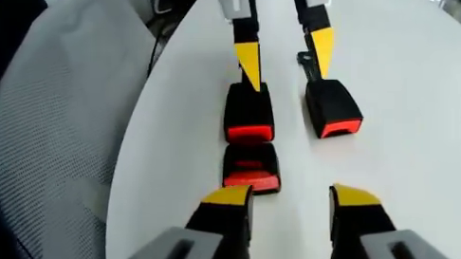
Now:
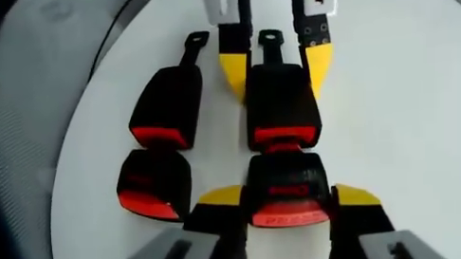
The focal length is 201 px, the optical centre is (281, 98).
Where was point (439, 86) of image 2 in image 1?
[431, 90]
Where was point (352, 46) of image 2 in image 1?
[365, 62]
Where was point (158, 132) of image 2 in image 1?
[250, 126]
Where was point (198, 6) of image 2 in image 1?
hidden
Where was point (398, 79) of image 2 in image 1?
[400, 86]
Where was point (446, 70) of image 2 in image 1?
[436, 77]
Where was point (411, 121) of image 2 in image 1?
[412, 115]
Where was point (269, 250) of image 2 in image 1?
hidden
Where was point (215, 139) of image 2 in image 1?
[286, 132]
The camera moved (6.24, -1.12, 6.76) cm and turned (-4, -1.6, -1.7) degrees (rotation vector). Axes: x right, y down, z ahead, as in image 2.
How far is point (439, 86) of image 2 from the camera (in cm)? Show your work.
Same point in image 1: (431, 90)
Lens distortion: too large to triangulate
Estimated depth ≈ 21.6 cm
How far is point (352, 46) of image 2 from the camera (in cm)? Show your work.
Same point in image 1: (365, 62)
Lens distortion: too large to triangulate
Estimated depth ≈ 24.4 cm
